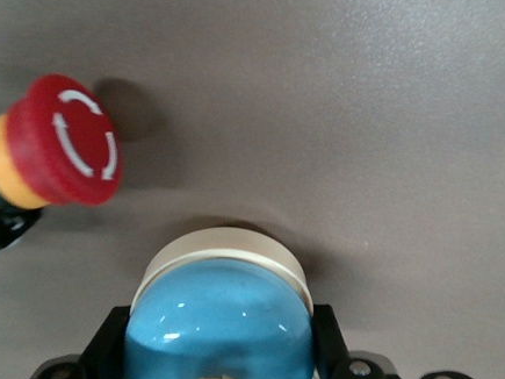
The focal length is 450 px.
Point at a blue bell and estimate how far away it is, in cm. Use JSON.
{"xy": [218, 334], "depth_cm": 11.8}
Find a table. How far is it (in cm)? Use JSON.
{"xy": [399, 55], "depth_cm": 13.5}
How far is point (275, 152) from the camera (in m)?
0.146
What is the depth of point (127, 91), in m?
0.142
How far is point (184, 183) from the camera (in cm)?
15.1
